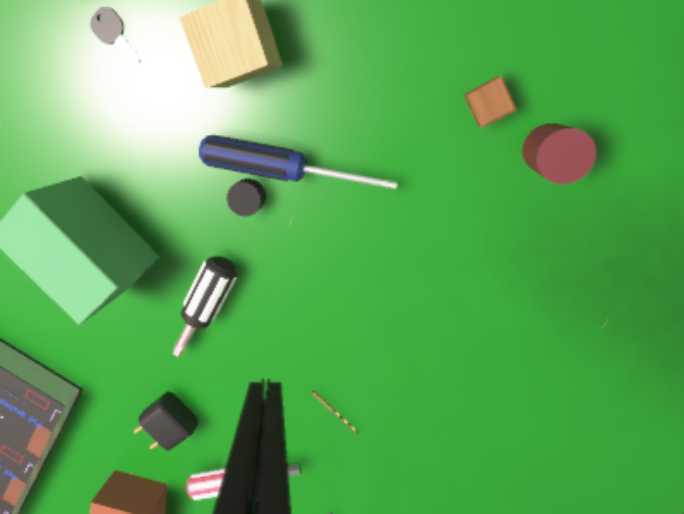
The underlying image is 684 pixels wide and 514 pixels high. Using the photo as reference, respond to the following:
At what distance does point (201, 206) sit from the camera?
36.2 cm

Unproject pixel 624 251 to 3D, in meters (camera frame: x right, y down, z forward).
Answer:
(0.181, -0.004, 0.340)

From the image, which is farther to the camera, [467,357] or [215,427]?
[215,427]

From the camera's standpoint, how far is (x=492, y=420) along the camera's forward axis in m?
0.391

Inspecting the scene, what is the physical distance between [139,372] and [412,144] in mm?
283

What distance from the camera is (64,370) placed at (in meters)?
0.423

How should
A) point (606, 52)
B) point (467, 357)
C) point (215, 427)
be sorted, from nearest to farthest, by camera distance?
point (606, 52) → point (467, 357) → point (215, 427)

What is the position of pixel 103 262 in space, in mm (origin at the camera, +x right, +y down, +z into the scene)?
(-155, 4, 324)

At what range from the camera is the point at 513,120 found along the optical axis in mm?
322

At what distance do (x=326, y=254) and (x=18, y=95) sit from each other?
0.805ft

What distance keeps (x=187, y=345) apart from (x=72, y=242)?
127mm

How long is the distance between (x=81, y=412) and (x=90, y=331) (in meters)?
0.083

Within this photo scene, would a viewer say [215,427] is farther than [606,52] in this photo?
Yes

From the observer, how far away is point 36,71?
0.344 m

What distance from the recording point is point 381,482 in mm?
421

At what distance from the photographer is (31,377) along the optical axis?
0.409 meters

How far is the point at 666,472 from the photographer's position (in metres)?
0.388
